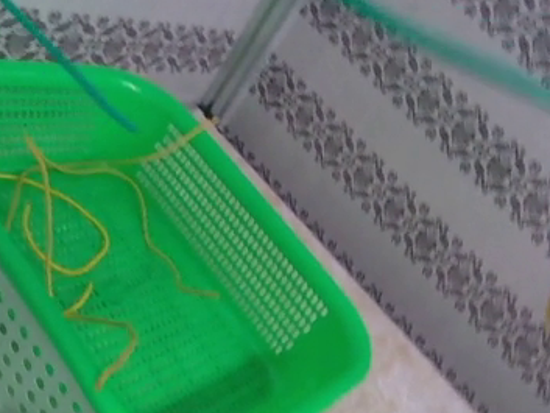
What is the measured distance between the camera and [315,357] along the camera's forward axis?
20.96 inches

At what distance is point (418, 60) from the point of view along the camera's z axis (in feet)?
2.469

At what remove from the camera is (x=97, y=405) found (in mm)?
337

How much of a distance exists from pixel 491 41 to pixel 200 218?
0.389 metres

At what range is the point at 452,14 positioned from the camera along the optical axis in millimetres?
720

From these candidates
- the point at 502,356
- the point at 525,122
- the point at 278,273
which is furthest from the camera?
the point at 502,356

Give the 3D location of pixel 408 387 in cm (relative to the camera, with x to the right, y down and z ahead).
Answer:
(14.9, 20.1, 66.6)

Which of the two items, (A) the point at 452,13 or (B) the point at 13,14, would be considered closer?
(B) the point at 13,14

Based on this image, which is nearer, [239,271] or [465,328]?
[239,271]

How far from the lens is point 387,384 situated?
64.7 cm

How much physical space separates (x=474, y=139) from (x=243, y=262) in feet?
1.096

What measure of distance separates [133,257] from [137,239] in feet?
0.085

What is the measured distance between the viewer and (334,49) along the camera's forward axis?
81.3 centimetres

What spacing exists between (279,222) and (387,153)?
0.282m

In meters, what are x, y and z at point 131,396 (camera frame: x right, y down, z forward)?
(-0.109, 0.145, 0.461)

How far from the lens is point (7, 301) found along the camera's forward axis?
38.1cm

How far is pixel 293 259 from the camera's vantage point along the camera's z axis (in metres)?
0.556
